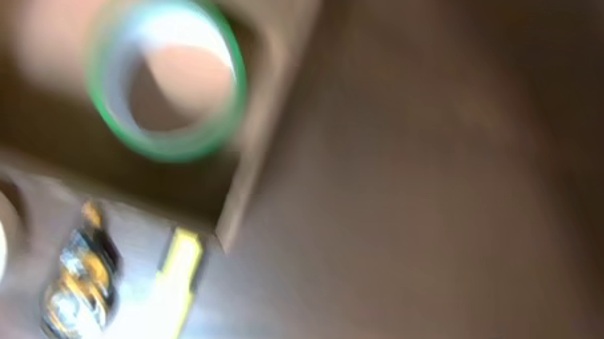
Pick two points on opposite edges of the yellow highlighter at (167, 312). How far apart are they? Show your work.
True size ≈ 3.2 cm
Edges: (144, 304), (185, 319)
Apparent size = √((185 − 144)² + (319 − 304)²) = 44 px
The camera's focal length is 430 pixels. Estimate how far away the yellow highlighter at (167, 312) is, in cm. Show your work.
Distance from the camera = focal length × true size / apparent size = 430 × 3.2 / 44 = 31.3 cm
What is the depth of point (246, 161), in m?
0.302
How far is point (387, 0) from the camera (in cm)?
29.5
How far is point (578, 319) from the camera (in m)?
0.320
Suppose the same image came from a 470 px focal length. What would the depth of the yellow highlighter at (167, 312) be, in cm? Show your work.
Distance from the camera = focal length × true size / apparent size = 470 × 3.2 / 44 = 34.2 cm
